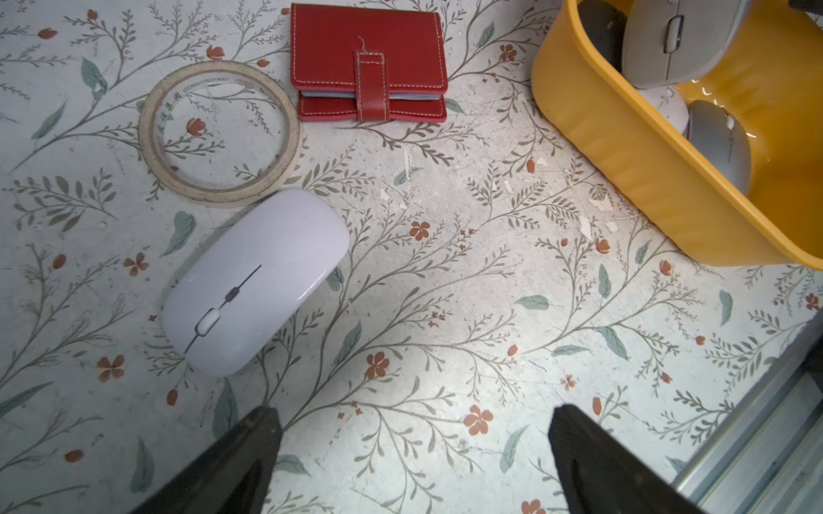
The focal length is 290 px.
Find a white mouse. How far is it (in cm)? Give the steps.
Location: (275, 255)
Edges: (214, 243), (291, 314)
Span in pixels = √((291 - 214)² + (314 - 243)²) = 105 px
Physical span ≈ 5.5 cm
Depth = focal length · physical span / span in pixels = 290 · 5.5 / 105 = 15.2 cm
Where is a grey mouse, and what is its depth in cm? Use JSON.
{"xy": [716, 132], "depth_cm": 22.3}
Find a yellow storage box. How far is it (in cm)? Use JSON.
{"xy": [752, 76], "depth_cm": 23.7}
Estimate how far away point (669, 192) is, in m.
0.196
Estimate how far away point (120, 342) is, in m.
0.161
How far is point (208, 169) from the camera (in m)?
0.184
